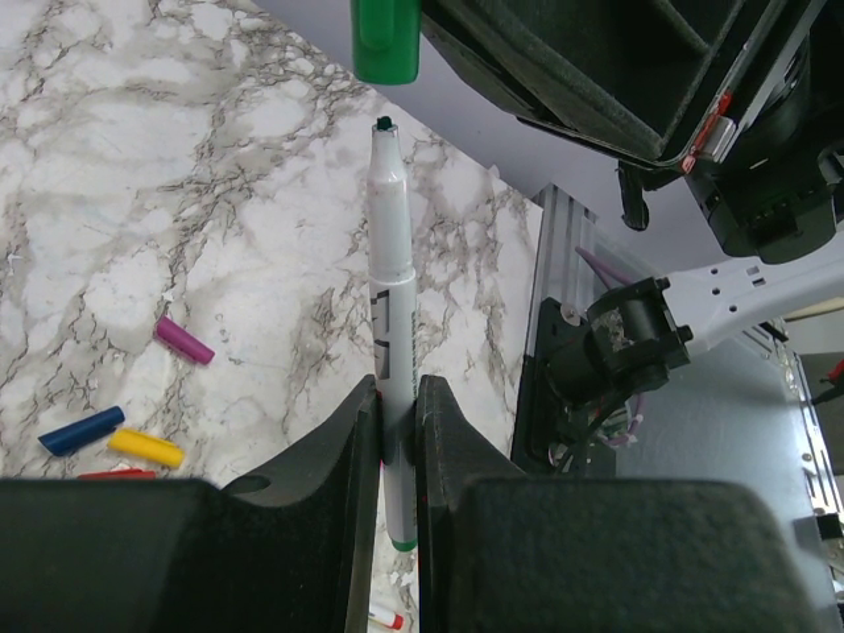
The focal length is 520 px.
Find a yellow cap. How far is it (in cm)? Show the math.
Position in the image: (133, 442)
Endpoints: (113, 436), (182, 457)
Size in pixels = sqrt((182 - 113)^2 + (457 - 436)^2) = 72 px
True size: about 4.0 cm
Distance from the camera = focal length * true size / size in pixels = 520 * 4.0 / 72 = 28.9 cm
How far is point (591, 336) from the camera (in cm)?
48.9
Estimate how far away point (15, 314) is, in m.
0.309
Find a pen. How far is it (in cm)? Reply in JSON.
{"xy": [391, 271], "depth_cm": 10.5}
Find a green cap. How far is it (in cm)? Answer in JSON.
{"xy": [385, 25], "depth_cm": 7.6}
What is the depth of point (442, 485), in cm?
7.3
